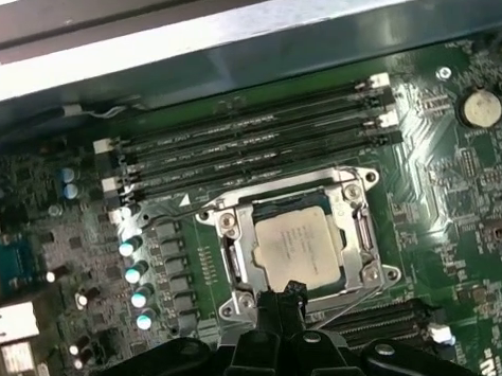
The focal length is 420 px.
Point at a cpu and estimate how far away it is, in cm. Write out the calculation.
Location: (293, 243)
Edge pixels: (255, 260), (340, 241)
Apparent span = sqrt((340 - 255)^2 + (260 - 241)^2) = 87 px
Physical span: about 4.7 cm
Depth = focal length * physical span / apparent span = 420 * 4.7 / 87 = 22.7 cm
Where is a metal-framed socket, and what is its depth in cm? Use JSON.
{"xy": [359, 230], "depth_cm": 22.8}
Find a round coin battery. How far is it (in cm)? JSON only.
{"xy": [478, 106], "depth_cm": 22.6}
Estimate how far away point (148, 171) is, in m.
0.233
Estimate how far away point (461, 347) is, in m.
0.234
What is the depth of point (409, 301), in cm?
23.2
